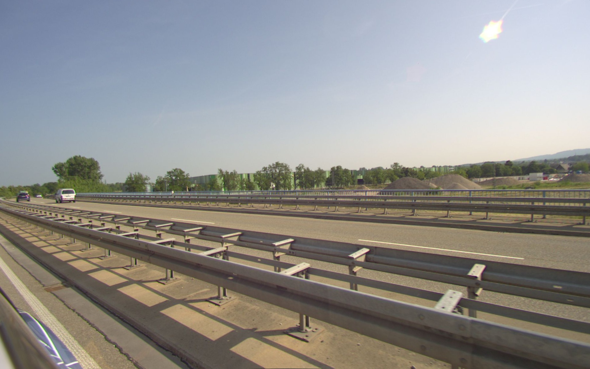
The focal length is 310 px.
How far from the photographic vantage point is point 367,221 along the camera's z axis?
1348 cm

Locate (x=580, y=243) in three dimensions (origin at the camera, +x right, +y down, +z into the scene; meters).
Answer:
(7.43, 1.50, 7.85)

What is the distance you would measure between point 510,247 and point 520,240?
4.83 ft

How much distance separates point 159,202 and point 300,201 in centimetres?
1959

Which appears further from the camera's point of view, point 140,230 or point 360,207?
point 360,207

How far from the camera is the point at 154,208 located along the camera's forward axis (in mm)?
26210

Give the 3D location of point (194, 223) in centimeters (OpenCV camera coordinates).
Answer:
(-448, 183, 1435)

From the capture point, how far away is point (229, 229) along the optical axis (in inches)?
473

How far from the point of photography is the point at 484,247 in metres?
7.71

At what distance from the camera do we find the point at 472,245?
26.3 ft

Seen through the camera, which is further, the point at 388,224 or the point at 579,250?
the point at 388,224

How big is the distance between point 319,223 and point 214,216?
7204 mm

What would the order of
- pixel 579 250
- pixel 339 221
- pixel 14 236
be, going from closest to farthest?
pixel 579 250
pixel 14 236
pixel 339 221

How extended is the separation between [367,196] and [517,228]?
19.5ft

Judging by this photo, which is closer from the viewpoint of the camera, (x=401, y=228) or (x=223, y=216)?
(x=401, y=228)

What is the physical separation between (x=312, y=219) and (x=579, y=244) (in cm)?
946

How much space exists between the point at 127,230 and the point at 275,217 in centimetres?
677

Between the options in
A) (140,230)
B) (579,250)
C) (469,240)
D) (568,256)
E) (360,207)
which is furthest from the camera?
(360,207)

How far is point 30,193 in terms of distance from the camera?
182 ft

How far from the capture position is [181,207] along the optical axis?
2465 cm

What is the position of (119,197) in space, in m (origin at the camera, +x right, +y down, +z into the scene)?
(-20.26, 1.58, 36.34)

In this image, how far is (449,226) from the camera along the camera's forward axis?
37.4 ft

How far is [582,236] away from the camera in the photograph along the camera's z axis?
886 cm
